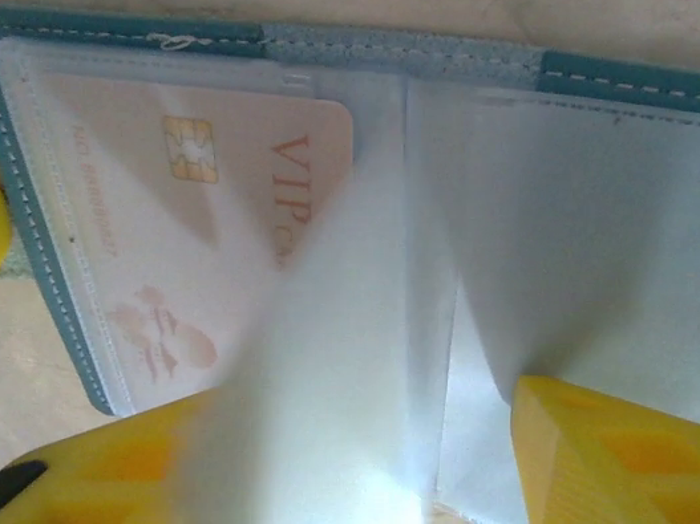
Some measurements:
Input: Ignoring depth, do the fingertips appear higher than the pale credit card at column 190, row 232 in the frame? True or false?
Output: False.
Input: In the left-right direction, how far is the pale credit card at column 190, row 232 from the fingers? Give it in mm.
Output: 39 millimetres to the left.
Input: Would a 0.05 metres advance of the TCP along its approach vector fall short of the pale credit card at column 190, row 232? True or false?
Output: False.
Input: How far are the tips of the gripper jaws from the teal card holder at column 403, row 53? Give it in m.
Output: About 0.060 metres.
